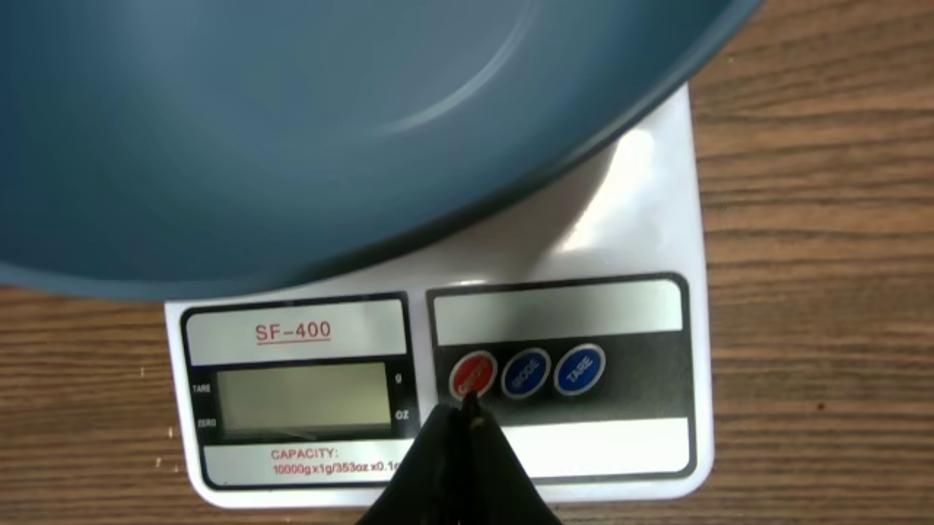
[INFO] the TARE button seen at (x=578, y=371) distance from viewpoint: 0.126 m.
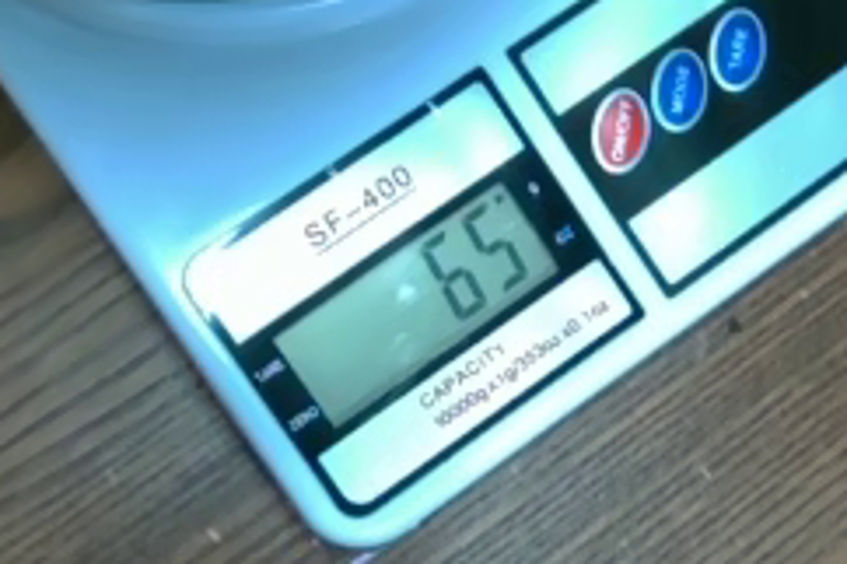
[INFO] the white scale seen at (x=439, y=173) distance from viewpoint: 0.209 m.
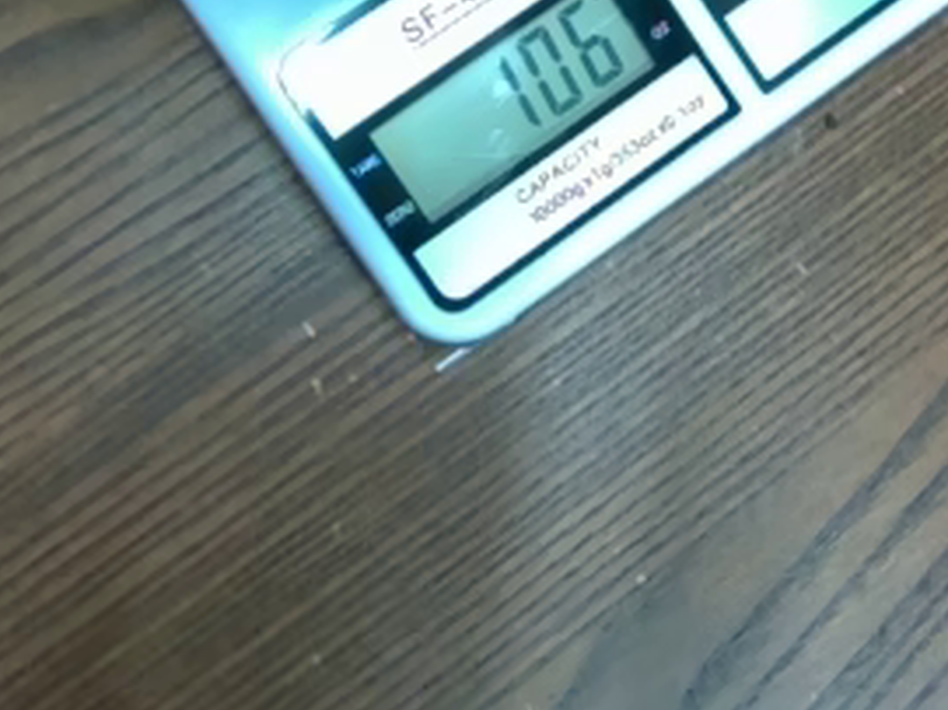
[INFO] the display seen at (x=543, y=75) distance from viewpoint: 0.210 m.
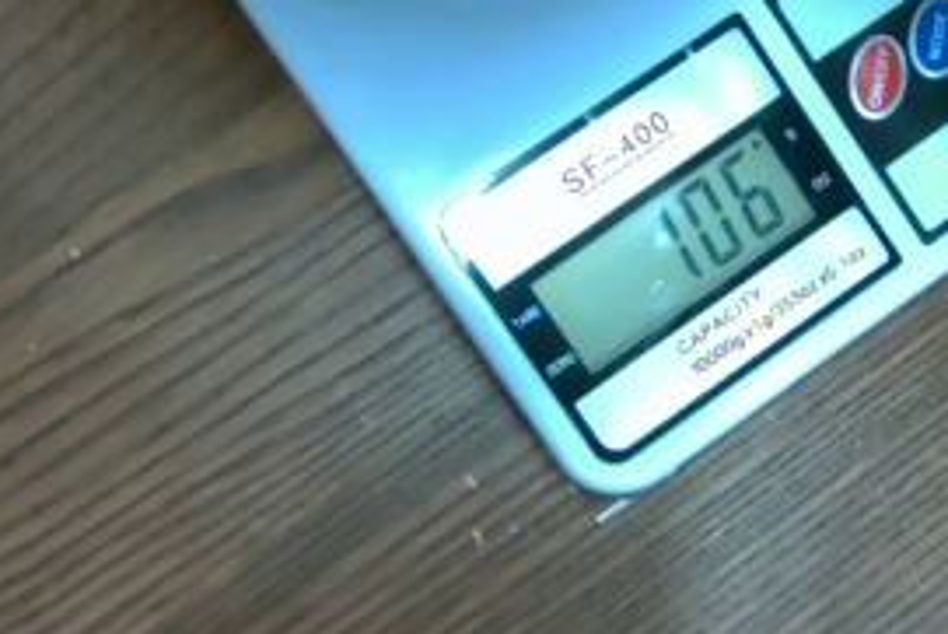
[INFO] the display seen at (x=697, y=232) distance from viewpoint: 0.209 m.
